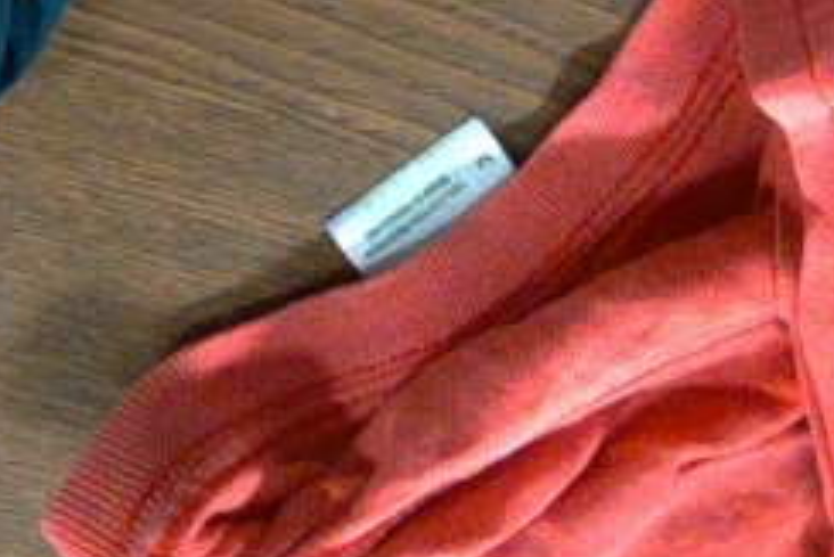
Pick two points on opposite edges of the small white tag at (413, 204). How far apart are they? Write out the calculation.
Real span ≈ 3.3 cm
Edge pixels: (345, 255), (497, 144)
Span in the image = √((497 - 345)² + (255 - 144)²) = 188 px
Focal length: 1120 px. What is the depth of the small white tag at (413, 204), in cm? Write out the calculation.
Distance = focal length × real span / span in the image = 1120 × 3.3 / 188 = 19.7 cm
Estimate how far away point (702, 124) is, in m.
0.198
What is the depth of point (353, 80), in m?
0.190
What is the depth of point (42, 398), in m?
0.194
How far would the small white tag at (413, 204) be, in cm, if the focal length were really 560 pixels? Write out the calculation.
Distance = focal length × real span / span in the image = 560 × 3.3 / 188 = 9.8 cm
